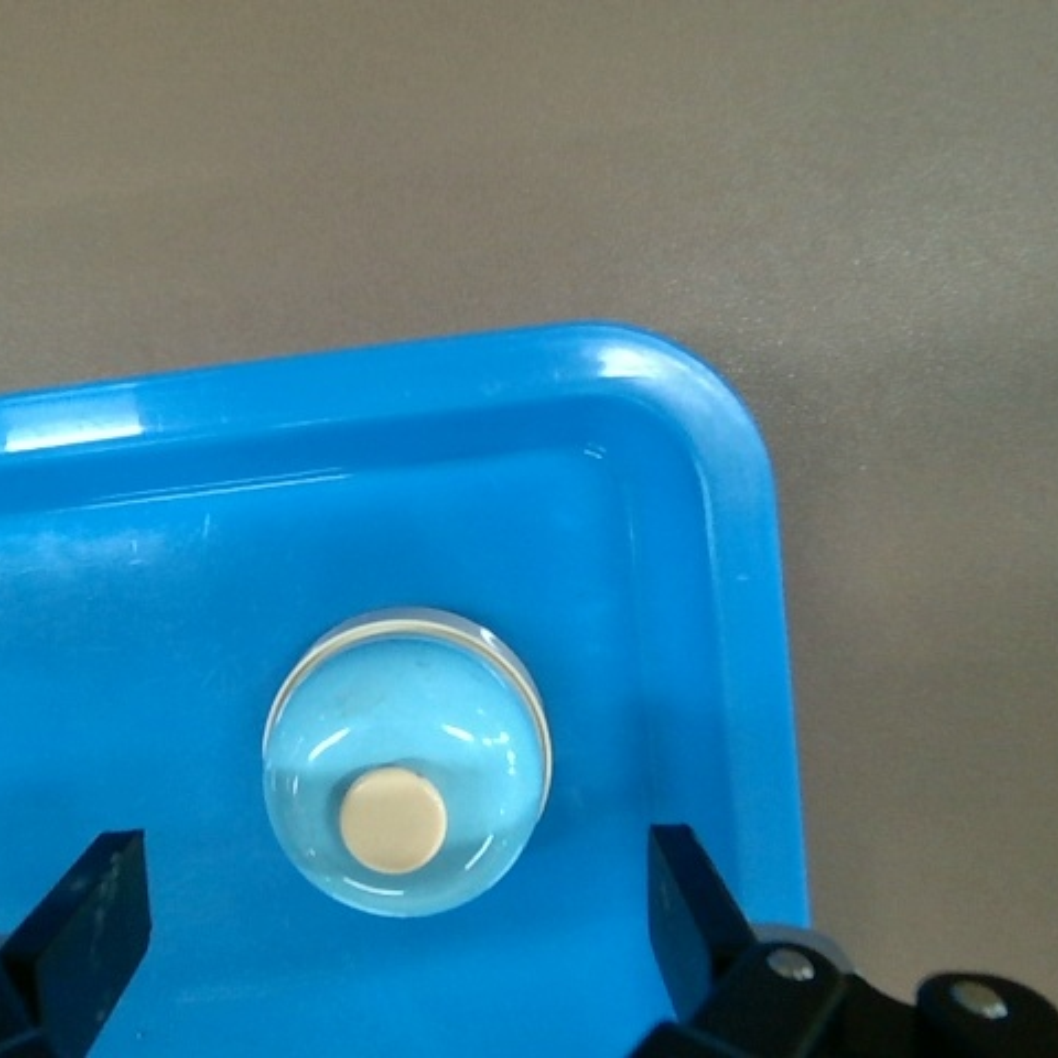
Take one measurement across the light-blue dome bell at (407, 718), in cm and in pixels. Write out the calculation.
Physical size ≈ 6.2 cm
Endpoints: (407, 609), (407, 915)
Size in the image = 915 - 609 = 306 px
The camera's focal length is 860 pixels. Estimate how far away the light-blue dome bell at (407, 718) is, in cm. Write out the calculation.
Distance from the camera = focal length × physical size / size in the image = 860 × 6.2 / 306 = 17.4 cm
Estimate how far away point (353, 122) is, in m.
0.190
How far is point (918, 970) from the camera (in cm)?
20.4
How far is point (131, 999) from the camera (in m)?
0.209
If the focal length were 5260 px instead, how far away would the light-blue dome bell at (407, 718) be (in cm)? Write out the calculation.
Distance from the camera = focal length × physical size / size in the image = 5260 × 6.2 / 306 = 106.6 cm
